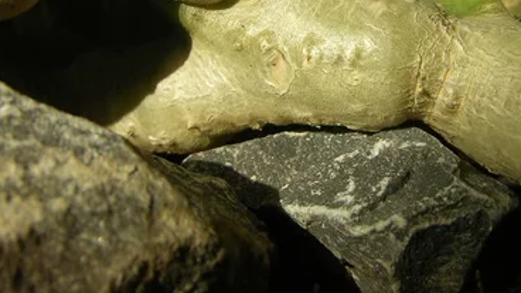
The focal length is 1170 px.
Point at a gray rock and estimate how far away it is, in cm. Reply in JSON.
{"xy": [375, 210], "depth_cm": 15.6}
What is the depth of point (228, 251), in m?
0.144
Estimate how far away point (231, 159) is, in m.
0.169
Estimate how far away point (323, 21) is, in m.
0.162
